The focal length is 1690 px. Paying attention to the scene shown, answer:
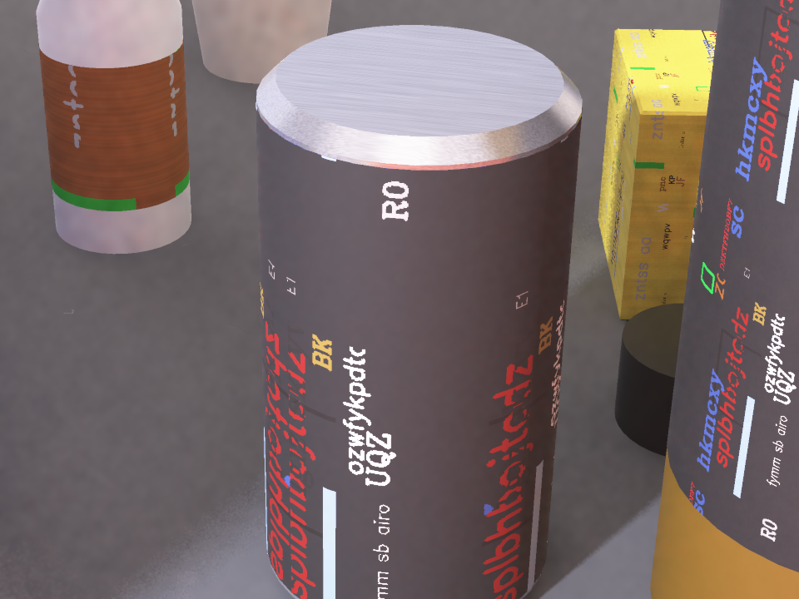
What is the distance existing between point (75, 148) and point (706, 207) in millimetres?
241

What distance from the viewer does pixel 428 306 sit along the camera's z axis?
0.329 m

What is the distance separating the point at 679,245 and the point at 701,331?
0.487 feet

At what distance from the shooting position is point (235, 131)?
0.609m

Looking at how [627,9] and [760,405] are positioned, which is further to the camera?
[627,9]

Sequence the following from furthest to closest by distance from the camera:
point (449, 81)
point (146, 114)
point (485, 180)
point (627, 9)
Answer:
1. point (627, 9)
2. point (146, 114)
3. point (449, 81)
4. point (485, 180)

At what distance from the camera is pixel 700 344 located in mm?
340

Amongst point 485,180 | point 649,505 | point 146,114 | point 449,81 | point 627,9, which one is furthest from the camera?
point 627,9

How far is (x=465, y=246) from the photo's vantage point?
1.062 ft

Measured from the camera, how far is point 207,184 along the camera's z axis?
0.571m

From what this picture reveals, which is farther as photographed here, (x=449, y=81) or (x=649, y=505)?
(x=649, y=505)

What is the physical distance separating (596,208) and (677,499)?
8.38 inches

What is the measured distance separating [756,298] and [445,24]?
0.407 metres

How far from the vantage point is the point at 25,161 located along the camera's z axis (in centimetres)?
58.3

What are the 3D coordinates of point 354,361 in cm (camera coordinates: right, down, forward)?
(-0.9, 1.2, 33.8)

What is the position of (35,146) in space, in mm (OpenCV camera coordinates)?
(-128, -54, 595)

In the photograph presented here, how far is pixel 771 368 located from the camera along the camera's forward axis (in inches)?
12.64

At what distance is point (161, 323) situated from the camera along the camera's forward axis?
0.492 m

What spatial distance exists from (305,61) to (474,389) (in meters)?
0.075

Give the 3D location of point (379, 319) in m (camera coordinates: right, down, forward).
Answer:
(-0.004, 0.004, 0.331)

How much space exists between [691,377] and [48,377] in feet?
0.644

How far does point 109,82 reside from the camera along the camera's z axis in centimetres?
49.9

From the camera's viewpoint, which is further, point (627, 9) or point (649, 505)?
point (627, 9)
